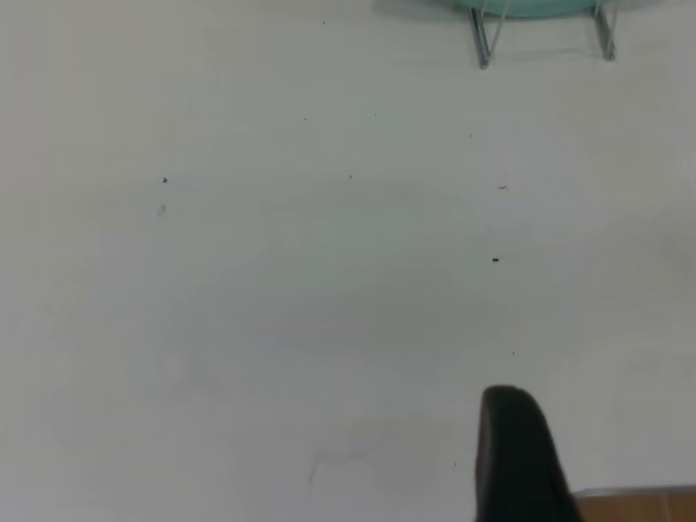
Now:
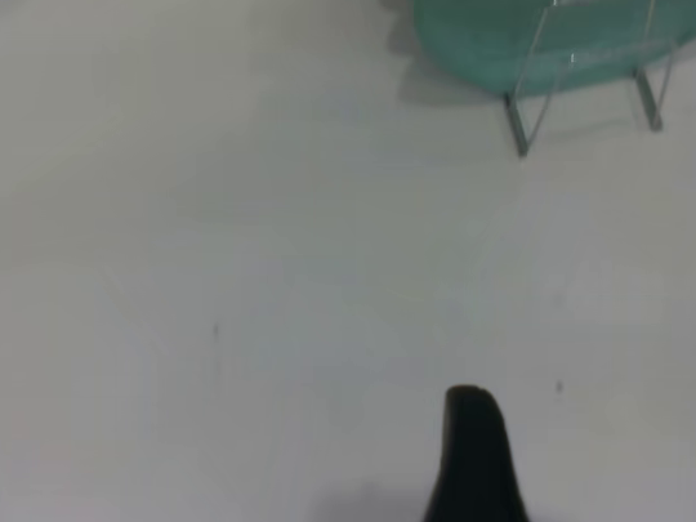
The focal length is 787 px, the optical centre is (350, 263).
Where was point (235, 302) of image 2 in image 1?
[187, 160]
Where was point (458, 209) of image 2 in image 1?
[417, 106]
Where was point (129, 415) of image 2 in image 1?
[59, 249]
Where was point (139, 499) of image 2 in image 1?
[53, 327]
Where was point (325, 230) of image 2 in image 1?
[286, 109]
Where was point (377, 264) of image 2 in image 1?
[332, 144]
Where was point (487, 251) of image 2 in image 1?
[440, 144]
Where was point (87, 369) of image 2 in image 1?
[24, 203]
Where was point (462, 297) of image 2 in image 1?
[410, 180]
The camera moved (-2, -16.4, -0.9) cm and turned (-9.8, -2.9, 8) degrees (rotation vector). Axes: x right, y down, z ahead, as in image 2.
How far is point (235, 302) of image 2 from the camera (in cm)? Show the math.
Match in image 1: (187, 160)
Lens distortion: small
Corrected for the turn = (187, 160) rotated by (9.8, 2.9, -8) degrees = (201, 43)
Shift in y = 43 − 302 = -259 px
Pixels from centre = 43 − 263 = -220 px
Depth = (focal length × move down − pixels from centre × move ahead) / shift = (787 × (-16.4) − (-220) × (-0.9)) / (-259) = (-12906.8 − 198) / (-259) = -13104.8 / (-259) = 50.6 cm
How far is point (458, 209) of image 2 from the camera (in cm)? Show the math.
Match in image 1: (417, 106)
Lens distortion: small
Corrected for the turn = (417, 106) rotated by (9.8, 2.9, -8) degrees = (428, -53)
Shift in y = -53 − 209 = -262 px
Pixels from centre = -53 − 263 = -316 px
Depth = (focal length × move down − pixels from centre × move ahead) / shift = (787 × (-16.4) − (-316) × (-0.9)) / (-262) = (-12906.8 − 284.4) / (-262) = -13191.2 / (-262) = 50.3 cm
